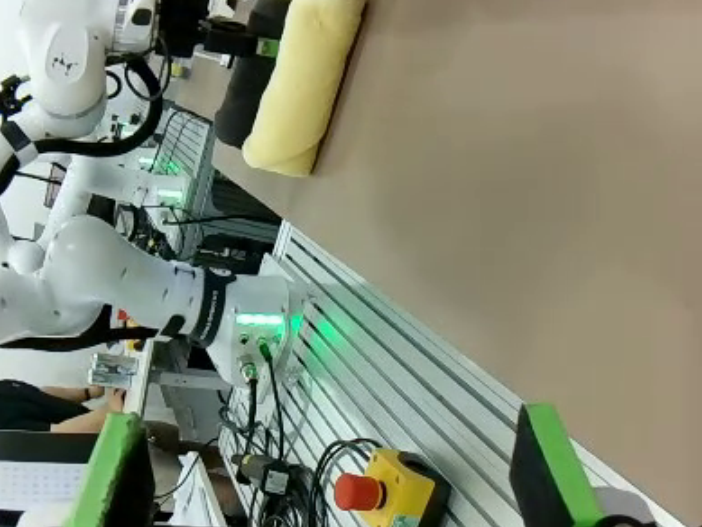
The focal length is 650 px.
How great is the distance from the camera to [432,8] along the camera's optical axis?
0.55 meters

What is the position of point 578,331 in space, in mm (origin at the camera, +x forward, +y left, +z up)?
(344, -124, -37)

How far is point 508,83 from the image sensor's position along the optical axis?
0.44 meters

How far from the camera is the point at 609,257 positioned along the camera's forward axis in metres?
0.34

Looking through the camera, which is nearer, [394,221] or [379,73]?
[394,221]

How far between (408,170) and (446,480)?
12.40 inches

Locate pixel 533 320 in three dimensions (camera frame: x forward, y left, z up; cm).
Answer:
(37.8, -10.7, -3.3)

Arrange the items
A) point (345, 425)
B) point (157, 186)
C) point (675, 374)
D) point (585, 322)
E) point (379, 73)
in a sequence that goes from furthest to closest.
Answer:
1. point (157, 186)
2. point (345, 425)
3. point (379, 73)
4. point (585, 322)
5. point (675, 374)

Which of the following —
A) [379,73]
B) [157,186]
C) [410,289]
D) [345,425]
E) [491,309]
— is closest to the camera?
[491,309]

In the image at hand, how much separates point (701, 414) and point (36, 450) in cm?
126.8

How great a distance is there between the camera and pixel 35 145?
0.75 m

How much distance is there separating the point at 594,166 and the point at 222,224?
173.4cm

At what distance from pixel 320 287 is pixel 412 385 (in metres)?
0.29

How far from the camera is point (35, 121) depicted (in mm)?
740

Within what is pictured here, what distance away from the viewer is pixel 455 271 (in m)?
0.46

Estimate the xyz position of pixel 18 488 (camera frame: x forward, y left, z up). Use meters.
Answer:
(1.105, 0.634, -0.431)

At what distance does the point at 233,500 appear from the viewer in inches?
44.86

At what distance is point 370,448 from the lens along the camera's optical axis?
0.77 metres

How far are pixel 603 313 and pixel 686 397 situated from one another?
0.07m

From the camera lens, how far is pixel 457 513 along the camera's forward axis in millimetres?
616

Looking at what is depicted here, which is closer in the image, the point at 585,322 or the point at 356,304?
the point at 585,322

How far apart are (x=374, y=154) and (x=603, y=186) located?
28.2 centimetres
